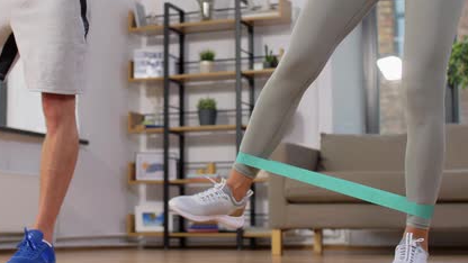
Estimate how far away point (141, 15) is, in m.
5.87
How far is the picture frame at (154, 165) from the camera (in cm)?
564.1
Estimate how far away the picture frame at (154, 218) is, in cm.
556.6
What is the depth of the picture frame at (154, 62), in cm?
574.2
